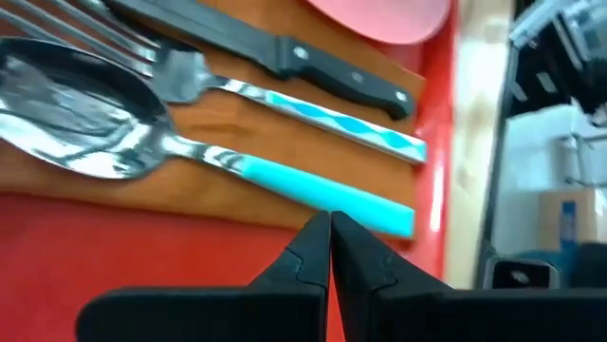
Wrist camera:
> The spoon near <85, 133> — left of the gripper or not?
Yes
